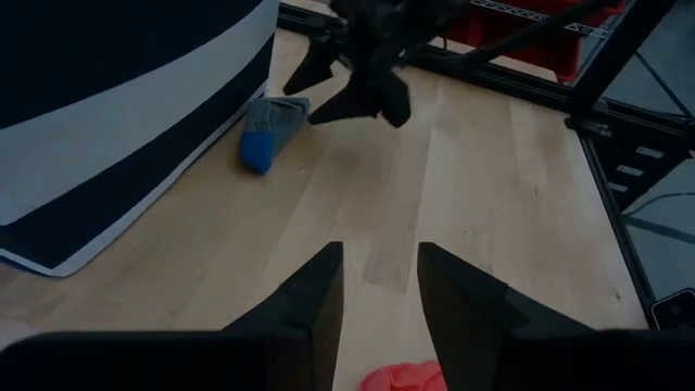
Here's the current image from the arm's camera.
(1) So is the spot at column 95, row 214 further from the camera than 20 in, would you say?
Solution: no
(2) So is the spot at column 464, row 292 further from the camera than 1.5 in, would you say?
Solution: yes
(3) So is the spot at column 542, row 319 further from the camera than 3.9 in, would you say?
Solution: no
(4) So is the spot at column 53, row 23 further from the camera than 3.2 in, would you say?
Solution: yes
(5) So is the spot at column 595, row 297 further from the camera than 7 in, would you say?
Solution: yes
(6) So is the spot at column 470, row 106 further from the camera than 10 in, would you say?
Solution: yes
